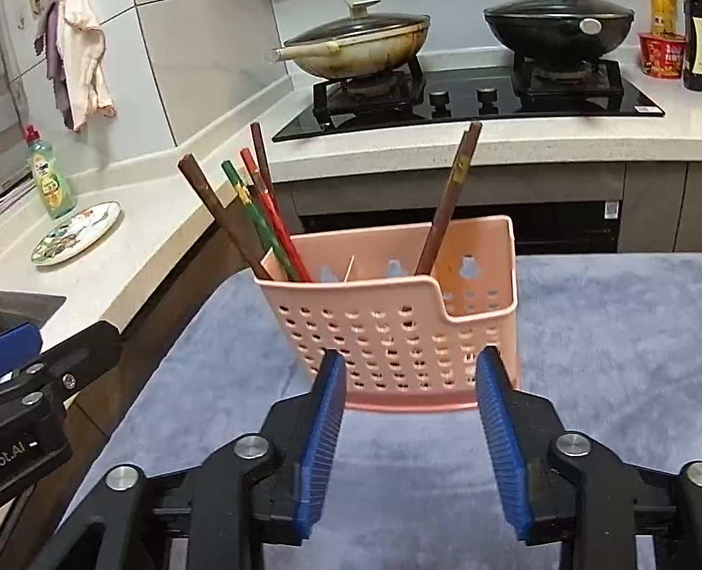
Q: Compute the depth of the grey-blue cloth at x=658, y=381 in camera coordinates. Answer 'None' if you can't see it.
A: Roughly 30.4 cm.
Q: Locate a pink perforated utensil holder and estimate the distance from the camera (centimeters). Answer 'None' if you can't see it.
A: x=408, y=338, 31.4 cm
Q: Kindly provide the distance between pixel x=210, y=36 and pixel x=331, y=154.
A: Close to 46.8 cm.
